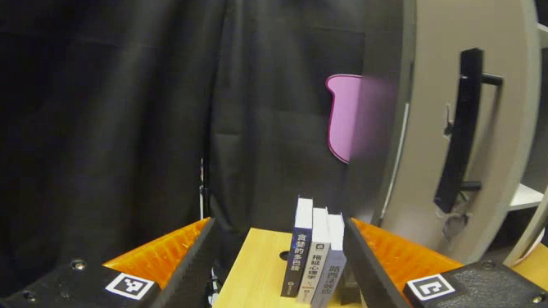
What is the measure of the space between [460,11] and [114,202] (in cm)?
59.8

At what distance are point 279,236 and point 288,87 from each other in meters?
0.552

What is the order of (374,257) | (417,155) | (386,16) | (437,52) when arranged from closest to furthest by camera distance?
(374,257), (437,52), (417,155), (386,16)

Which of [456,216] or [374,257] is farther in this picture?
[456,216]

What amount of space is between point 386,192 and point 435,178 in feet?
0.483

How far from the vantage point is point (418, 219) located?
28.3 centimetres

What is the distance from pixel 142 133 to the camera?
1.488ft

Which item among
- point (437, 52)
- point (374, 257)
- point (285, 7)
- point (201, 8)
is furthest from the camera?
point (285, 7)

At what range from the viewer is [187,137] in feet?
1.992

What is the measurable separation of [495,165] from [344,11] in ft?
2.239

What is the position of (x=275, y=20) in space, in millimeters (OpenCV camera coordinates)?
(2, -438, 667)

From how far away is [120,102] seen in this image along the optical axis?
37.5 centimetres

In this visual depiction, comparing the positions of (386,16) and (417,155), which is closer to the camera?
(417,155)

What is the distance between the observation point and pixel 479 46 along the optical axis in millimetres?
163

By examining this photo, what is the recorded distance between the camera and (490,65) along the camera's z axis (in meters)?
0.150

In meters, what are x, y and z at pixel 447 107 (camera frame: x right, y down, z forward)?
(0.192, -0.049, 0.239)

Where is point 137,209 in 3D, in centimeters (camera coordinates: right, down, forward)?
(-27.4, 13.9, 47.2)

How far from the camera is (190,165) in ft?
2.097

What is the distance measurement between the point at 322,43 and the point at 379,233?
686mm

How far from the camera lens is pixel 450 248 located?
0.618 ft

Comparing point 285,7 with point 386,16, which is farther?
point 285,7

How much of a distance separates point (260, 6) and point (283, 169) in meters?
0.570

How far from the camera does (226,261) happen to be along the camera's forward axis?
2.810 ft
